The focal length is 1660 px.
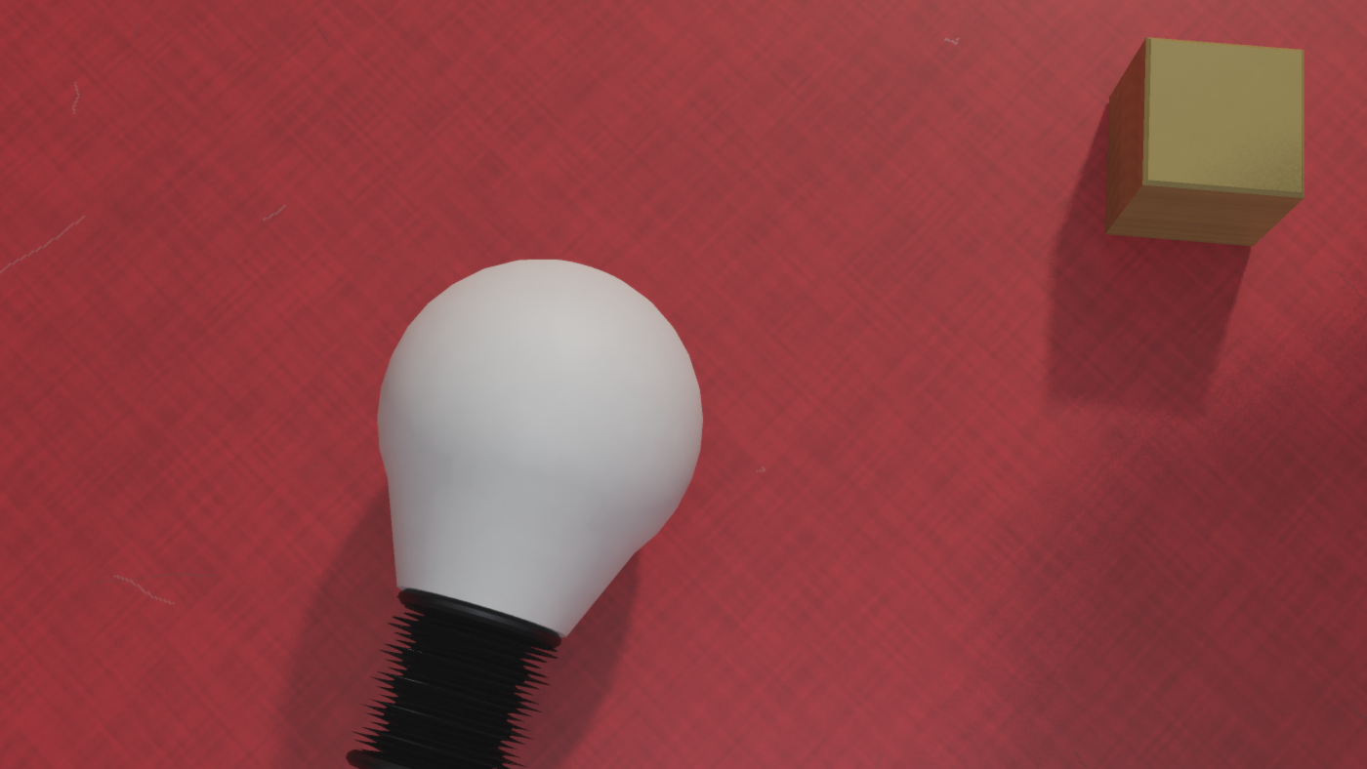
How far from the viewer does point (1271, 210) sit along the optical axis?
0.265 metres

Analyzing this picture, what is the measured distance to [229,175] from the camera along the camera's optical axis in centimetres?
28.6

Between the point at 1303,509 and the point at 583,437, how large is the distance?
125mm

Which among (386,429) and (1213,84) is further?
(1213,84)

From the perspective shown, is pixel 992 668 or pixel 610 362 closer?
pixel 610 362

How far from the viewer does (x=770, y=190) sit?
11.24 inches

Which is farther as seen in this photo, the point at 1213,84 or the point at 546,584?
the point at 1213,84

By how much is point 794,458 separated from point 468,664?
0.069 m

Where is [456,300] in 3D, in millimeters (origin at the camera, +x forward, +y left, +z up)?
(238, 33, 12)

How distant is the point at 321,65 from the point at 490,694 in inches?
4.75

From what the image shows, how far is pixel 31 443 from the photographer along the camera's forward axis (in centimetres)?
27.5

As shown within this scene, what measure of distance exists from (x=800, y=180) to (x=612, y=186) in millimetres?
32

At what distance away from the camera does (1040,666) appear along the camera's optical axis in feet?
0.874

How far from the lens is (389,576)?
27.0 centimetres

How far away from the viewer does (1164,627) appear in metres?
0.268

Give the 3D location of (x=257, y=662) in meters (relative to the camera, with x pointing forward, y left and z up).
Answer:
(0.267, 0.069, -0.045)

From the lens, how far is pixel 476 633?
235 mm
